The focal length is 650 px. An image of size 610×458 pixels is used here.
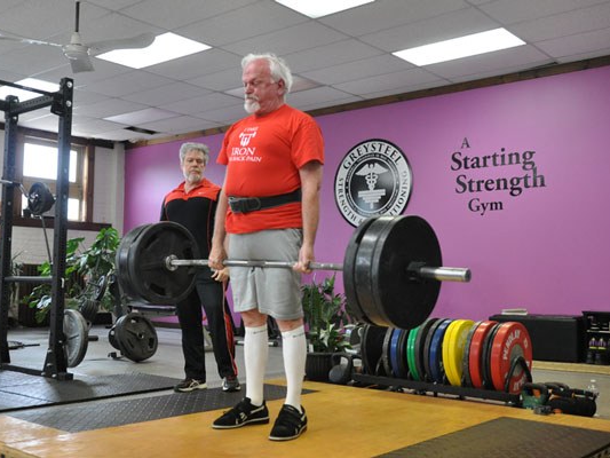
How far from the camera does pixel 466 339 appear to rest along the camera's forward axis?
318cm

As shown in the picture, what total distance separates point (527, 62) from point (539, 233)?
4.95 feet

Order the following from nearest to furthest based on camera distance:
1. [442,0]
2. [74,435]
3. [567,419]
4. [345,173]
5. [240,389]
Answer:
[74,435] → [567,419] → [240,389] → [442,0] → [345,173]

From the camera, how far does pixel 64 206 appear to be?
3833mm

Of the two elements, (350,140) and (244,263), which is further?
(350,140)

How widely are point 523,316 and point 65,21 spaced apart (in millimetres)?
4316

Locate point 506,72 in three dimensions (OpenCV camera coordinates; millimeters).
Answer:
(1866, -1448, 6040)

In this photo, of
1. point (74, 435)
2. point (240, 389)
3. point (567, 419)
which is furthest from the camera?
point (240, 389)

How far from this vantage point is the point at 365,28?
497 centimetres

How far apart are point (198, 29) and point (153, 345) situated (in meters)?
2.46

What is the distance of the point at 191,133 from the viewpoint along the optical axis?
28.4 feet

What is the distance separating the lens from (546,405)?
2.82 meters

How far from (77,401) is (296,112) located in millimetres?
1804

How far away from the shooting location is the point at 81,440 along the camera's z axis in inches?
86.6

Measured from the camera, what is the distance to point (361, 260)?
200 cm

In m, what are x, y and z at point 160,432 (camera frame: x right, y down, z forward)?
(-0.52, 0.74, 2.34)

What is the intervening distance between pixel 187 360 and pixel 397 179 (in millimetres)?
3794

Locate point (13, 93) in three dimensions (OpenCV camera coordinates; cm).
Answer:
(-317, -147, 699)

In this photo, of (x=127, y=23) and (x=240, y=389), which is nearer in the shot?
(x=240, y=389)

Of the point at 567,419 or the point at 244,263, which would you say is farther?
the point at 567,419

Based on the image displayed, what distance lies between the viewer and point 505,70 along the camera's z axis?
5977mm

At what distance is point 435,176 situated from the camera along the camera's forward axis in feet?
21.1

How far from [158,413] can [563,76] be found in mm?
4738
